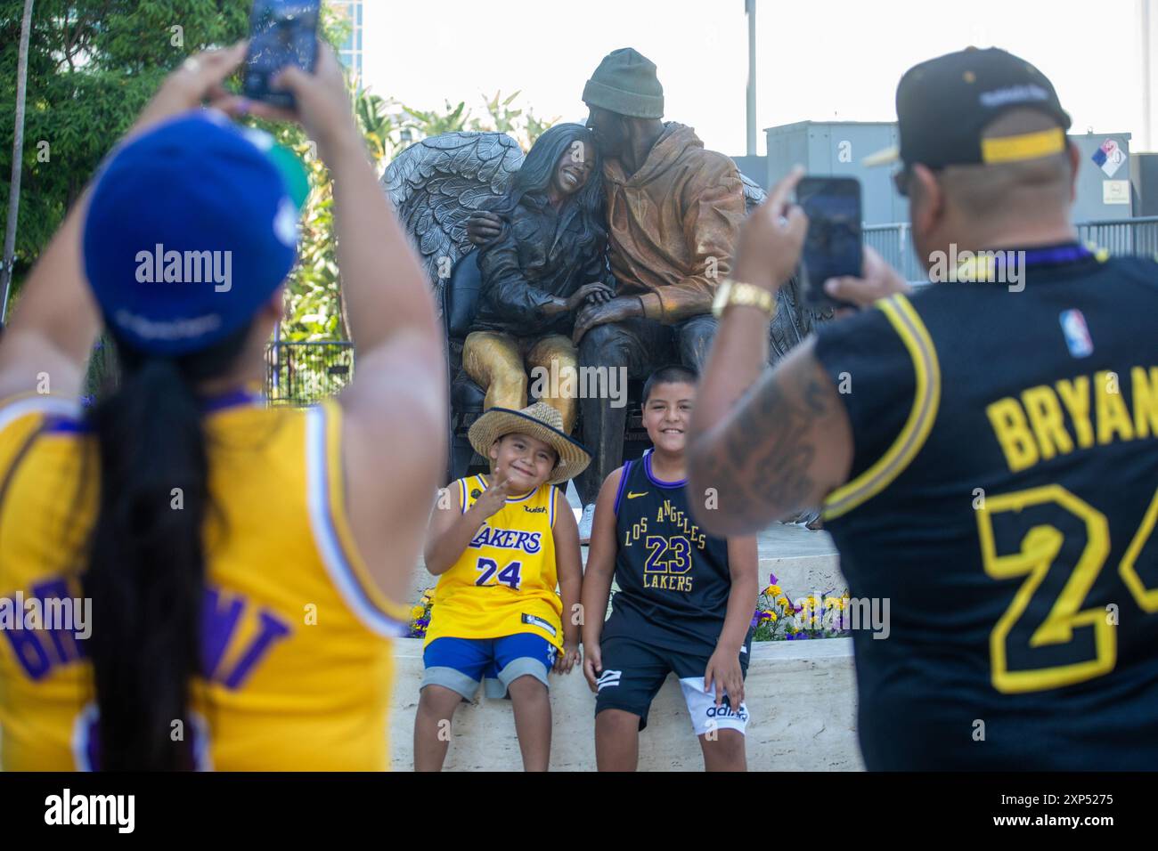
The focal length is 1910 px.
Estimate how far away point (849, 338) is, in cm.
263.8
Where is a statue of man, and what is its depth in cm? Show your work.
Position in the image: (648, 246)
Edges: (585, 534), (655, 65)
Size in the image = sqrt((655 - 585)^2 + (534 - 65)^2) = 474 px
Real size ≈ 123.0 cm
Depth = focal length * real size / size in the image = 1910 * 123.0 / 474 = 495.6 cm
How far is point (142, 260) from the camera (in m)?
2.47
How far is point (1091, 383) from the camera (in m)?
2.65
